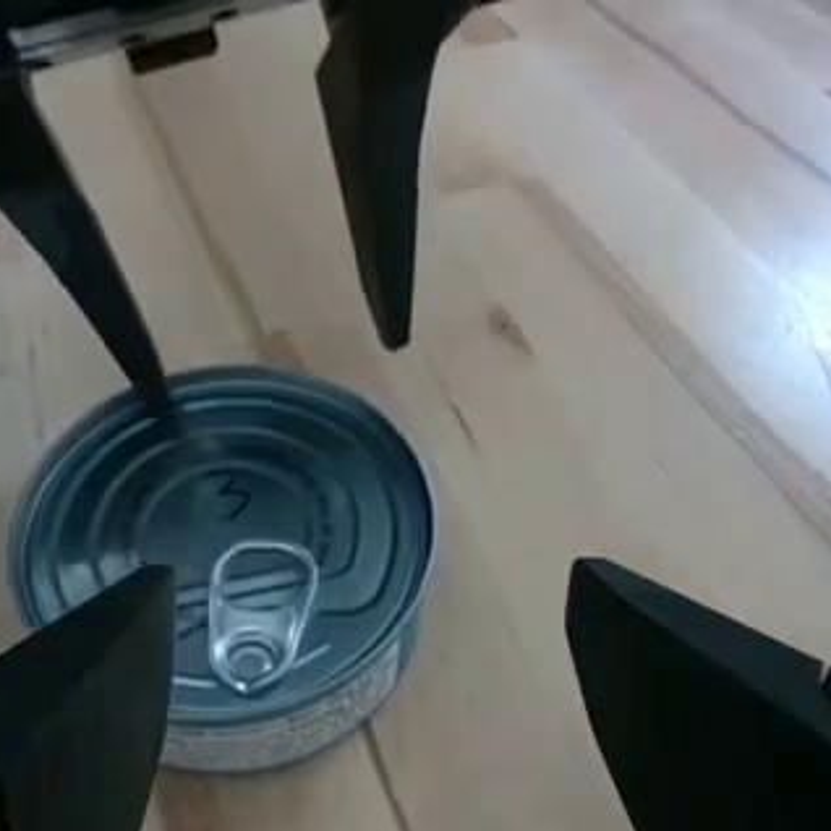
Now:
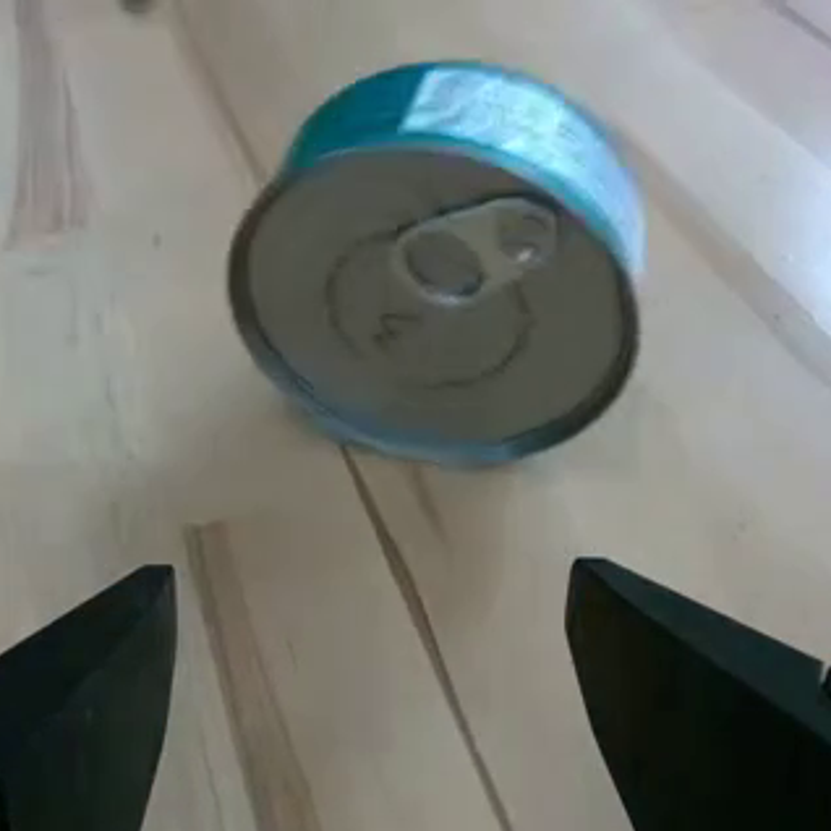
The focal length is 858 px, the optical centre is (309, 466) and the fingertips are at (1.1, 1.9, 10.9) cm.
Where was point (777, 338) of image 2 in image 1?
[685, 391]
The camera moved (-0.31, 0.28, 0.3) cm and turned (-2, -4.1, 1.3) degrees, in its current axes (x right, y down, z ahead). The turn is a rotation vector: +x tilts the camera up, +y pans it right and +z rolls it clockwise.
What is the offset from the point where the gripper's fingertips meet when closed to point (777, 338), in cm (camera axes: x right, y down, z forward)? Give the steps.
Match in image 1: (685, 391)
Lens distortion: small, but the shift is too small to rely on once the turn is undone
Estimated depth ≈ 22.3 cm
Right of the camera ≈ 12.3 cm
Down from the camera ≈ -3.4 cm
Offset = (right, down, depth) − fingertips = (12.3, -3.4, 22.3) − (1.1, 1.9, 10.9) = (11.2, -5.3, 11.4) cm
Between the fingers? no
